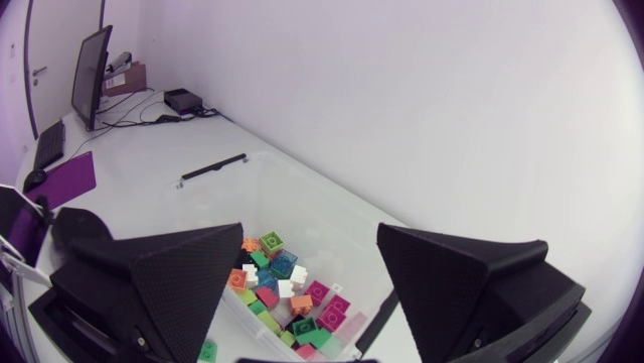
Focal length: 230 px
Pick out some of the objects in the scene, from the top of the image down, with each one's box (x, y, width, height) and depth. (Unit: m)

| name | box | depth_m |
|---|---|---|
| green toy block | [260, 232, 24, 23] | 0.372 |
| green toy block | [250, 251, 20, 18] | 0.353 |
| white toy block | [242, 264, 17, 25] | 0.315 |
| white toy block | [290, 265, 18, 25] | 0.335 |
| white toy block | [278, 279, 16, 19] | 0.318 |
| pink toy block | [303, 280, 26, 27] | 0.333 |
| pink toy block | [256, 286, 23, 24] | 0.299 |
| green toy block | [235, 289, 23, 17] | 0.290 |
| orange toy block | [290, 294, 23, 22] | 0.297 |
| pink toy block | [324, 294, 26, 19] | 0.322 |
| green toy block | [249, 299, 18, 16] | 0.280 |
| pink toy block | [316, 307, 30, 25] | 0.281 |
| green toy block | [257, 311, 24, 24] | 0.251 |
| green toy block | [280, 331, 16, 16] | 0.247 |

